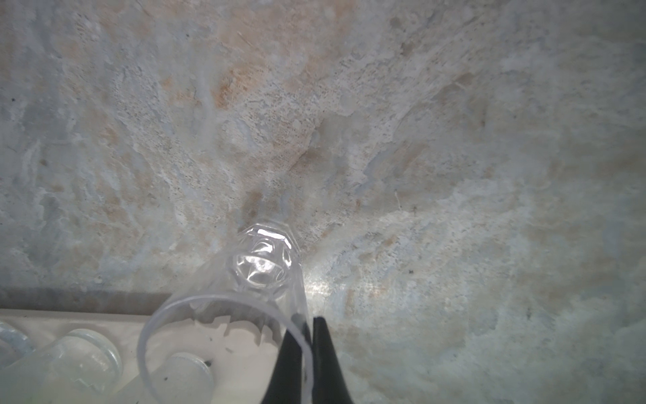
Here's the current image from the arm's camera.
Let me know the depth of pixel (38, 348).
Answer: The camera sees pixel (38, 348) at a depth of 186 mm.
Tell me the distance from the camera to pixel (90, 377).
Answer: In camera coordinates, pixel (90, 377) has a depth of 188 mm.
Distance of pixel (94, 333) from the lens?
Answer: The distance between the camera and pixel (94, 333) comes out to 177 mm.
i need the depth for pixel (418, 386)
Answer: Pixel (418, 386) has a depth from the camera of 164 mm.
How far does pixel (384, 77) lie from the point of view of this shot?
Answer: The picture puts pixel (384, 77) at a depth of 124 mm.
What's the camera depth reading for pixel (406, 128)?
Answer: From the viewpoint of this photo, pixel (406, 128) is 128 mm away.
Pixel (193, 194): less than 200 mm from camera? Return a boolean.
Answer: true
